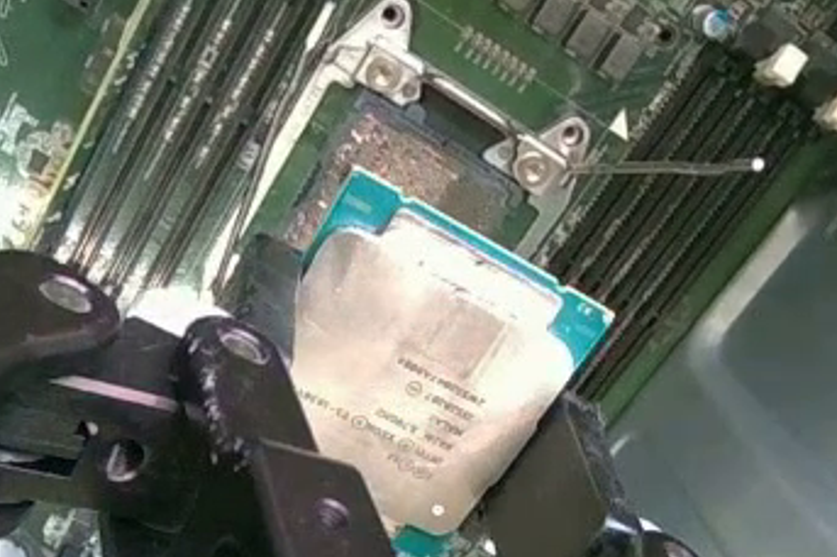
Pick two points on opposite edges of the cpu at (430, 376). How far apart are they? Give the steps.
True size ≈ 4.2 cm
Edges: (299, 298), (530, 436)
Size in pixels = √((530 - 299)² + (436 - 298)²) = 269 px
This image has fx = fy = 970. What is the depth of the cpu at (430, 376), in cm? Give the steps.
Depth = focal length × true size / size in pixels = 970 × 4.2 / 269 = 15.1 cm
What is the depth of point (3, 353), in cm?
9.4
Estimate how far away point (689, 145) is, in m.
0.255
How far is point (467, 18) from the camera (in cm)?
24.2
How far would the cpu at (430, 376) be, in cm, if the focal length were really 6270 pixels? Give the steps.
Depth = focal length × true size / size in pixels = 6270 × 4.2 / 269 = 97.9 cm
